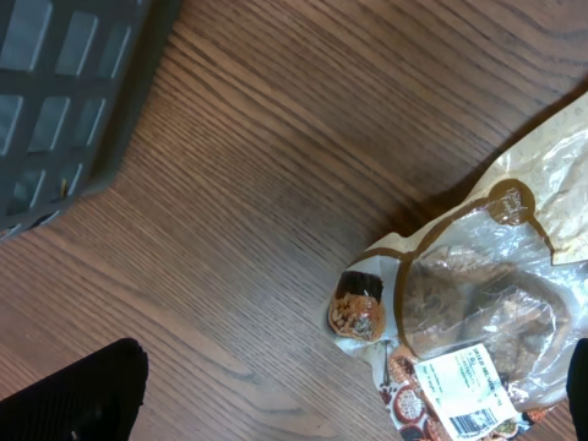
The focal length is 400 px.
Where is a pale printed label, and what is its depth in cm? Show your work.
Position in the image: (467, 397)
Endpoints: (433, 408), (497, 377)
Size in pixels = √((497 - 433)² + (408 - 377)²) = 71 px
Physical size ≈ 3.8 cm
Distance = focal length × physical size / size in pixels = 400 × 3.8 / 71 = 21.4 cm
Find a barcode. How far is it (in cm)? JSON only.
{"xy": [478, 422], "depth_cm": 20.8}
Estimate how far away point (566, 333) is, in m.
0.20
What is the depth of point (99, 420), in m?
0.08
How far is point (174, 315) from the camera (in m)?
0.27
